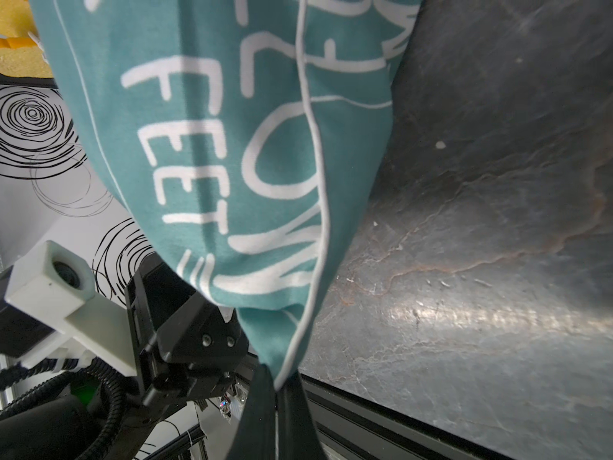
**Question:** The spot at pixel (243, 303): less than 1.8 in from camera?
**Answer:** no

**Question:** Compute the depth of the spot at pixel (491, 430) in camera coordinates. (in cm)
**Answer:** Somewhere near 14.8 cm.

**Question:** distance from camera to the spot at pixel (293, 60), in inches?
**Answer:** Around 3.1 in.

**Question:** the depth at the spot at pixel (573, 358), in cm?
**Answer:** 12.1 cm or so.

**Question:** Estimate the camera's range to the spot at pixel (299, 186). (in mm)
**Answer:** Its depth is about 83 mm.

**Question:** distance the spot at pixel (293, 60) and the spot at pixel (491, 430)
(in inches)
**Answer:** Just about 7.5 in.

